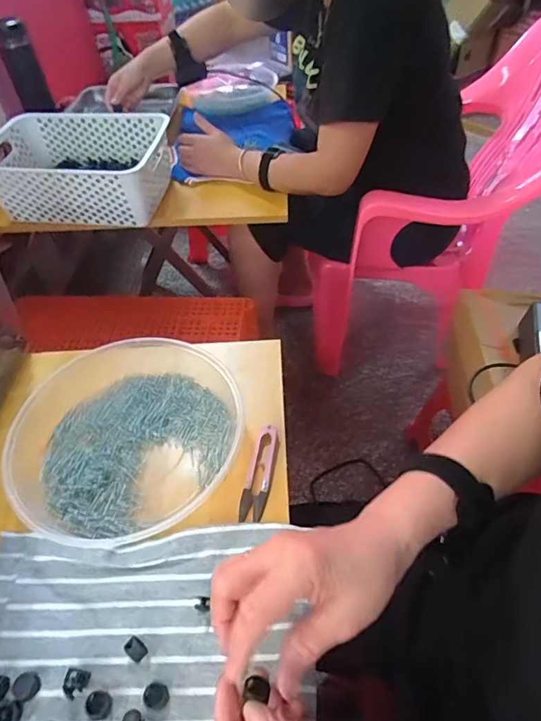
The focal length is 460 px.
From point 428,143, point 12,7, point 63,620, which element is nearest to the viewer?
point 63,620

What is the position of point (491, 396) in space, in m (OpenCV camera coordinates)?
(0.187, 0.031, 0.389)

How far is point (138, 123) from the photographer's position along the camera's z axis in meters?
0.83

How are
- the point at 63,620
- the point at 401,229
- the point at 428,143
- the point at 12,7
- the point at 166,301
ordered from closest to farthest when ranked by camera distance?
the point at 63,620, the point at 401,229, the point at 166,301, the point at 428,143, the point at 12,7

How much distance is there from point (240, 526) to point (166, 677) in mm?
122

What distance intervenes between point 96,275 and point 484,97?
3.745ft

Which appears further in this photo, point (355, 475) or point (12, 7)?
point (12, 7)

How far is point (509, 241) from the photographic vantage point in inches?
57.88

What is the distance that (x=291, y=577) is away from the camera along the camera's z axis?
274 millimetres

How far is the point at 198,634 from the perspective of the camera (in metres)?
0.35

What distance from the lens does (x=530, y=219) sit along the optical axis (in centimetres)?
152.5

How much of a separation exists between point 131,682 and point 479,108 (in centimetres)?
124.1

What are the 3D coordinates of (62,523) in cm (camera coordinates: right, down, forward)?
(-18.9, 14.8, 40.7)

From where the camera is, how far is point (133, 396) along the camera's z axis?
0.49 metres

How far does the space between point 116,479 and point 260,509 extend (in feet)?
0.47

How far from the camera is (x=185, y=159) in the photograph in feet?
2.90

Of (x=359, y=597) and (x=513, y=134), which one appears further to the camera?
(x=513, y=134)

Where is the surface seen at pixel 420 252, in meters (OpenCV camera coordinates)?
(0.297, -0.213, 0.913)

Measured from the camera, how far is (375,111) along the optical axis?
1063 mm

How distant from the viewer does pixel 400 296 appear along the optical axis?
52.91 inches

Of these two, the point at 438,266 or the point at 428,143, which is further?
the point at 428,143

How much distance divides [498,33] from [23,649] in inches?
108.90

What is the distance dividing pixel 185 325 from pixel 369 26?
63.6 cm
